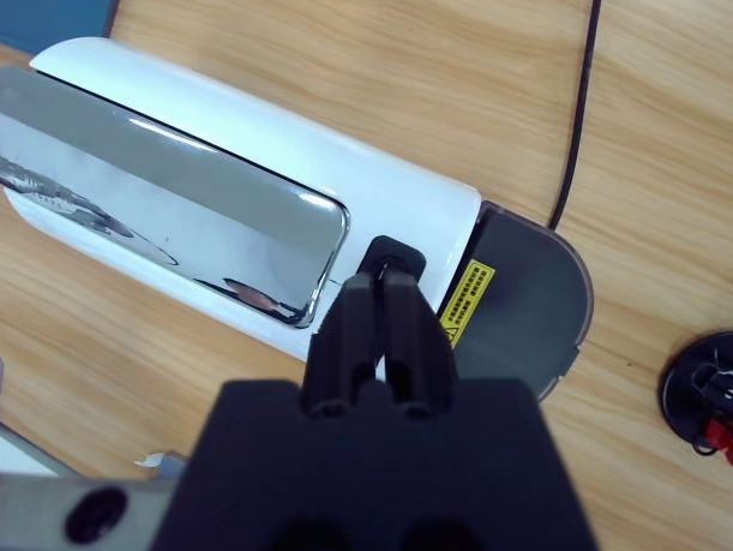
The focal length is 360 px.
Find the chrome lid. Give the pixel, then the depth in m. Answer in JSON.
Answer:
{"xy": [160, 220], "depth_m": 0.137}

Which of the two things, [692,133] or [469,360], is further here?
[692,133]

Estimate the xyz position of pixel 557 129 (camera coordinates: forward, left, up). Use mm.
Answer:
(305, -162, 124)

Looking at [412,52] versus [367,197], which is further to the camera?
[412,52]

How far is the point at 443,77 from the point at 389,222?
25.0 cm

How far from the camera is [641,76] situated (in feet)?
0.947

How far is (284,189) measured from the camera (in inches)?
5.21

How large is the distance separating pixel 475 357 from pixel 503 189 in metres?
0.199

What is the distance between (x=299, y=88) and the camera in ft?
1.124

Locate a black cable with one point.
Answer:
(580, 100)

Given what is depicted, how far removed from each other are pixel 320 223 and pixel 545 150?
0.861 feet

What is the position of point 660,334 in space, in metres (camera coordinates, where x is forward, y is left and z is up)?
(0.307, -0.262, -0.052)

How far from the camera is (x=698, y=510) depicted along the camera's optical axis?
1.039 ft

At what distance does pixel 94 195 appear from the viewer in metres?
0.141

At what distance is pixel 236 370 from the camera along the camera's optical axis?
390 millimetres

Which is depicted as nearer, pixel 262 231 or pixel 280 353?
pixel 262 231

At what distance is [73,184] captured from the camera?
14.1 centimetres

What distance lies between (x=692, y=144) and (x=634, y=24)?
4.26 inches

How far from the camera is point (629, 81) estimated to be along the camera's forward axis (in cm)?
29.1
